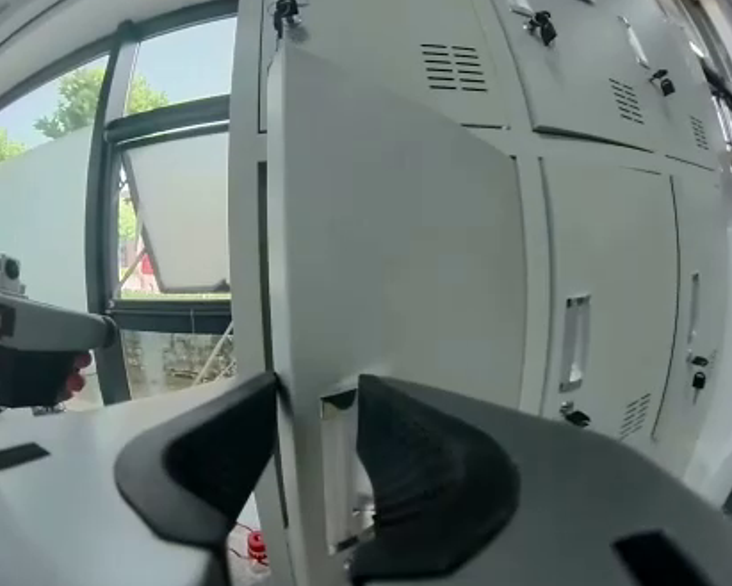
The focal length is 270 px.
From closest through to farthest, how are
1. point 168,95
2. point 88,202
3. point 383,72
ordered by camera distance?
point 383,72 < point 88,202 < point 168,95

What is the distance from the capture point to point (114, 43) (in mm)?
617

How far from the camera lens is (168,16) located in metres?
0.694

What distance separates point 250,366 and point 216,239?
40.09 inches

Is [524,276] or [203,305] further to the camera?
[203,305]

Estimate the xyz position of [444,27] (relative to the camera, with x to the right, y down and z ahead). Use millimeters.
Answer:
(103, -292, 216)

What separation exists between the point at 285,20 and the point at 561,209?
1.196ft

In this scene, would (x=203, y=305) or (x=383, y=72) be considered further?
(x=203, y=305)

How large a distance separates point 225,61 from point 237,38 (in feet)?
3.691

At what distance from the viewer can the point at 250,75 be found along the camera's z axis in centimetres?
20.2

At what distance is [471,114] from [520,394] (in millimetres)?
290

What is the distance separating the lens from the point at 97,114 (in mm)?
679

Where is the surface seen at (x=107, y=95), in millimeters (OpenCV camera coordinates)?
(-1167, -873, 672)

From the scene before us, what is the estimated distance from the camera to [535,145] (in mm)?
246

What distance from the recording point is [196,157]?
0.926 m

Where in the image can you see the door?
(414,244)

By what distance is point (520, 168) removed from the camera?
0.807 feet

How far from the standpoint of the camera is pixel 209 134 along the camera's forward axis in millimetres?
898
